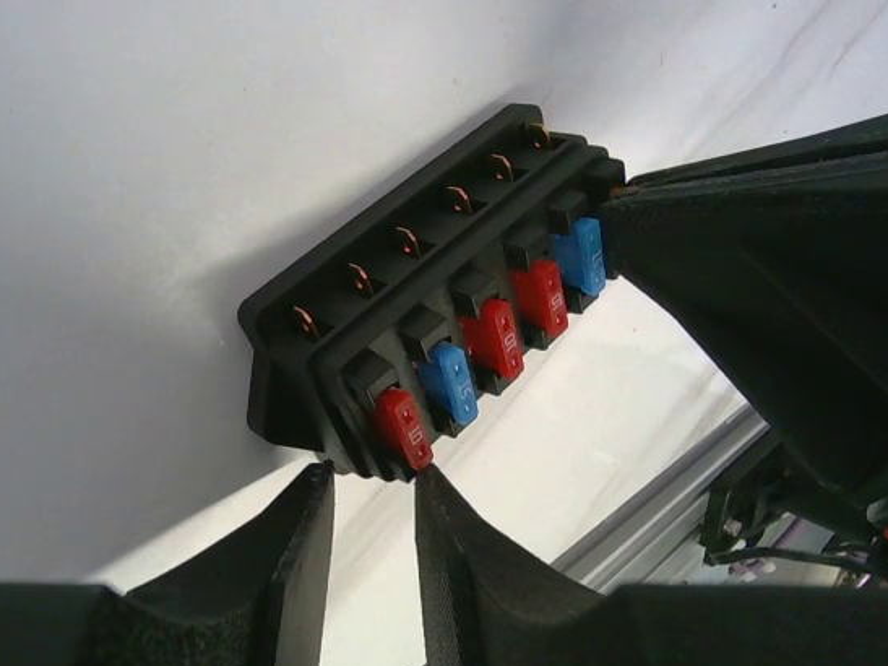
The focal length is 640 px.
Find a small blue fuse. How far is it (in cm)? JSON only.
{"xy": [577, 250], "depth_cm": 14.3}
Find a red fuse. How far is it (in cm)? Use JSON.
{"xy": [494, 345], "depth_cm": 13.4}
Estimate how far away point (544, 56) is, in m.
0.163
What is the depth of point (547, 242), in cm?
14.1
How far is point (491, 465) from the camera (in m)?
0.215
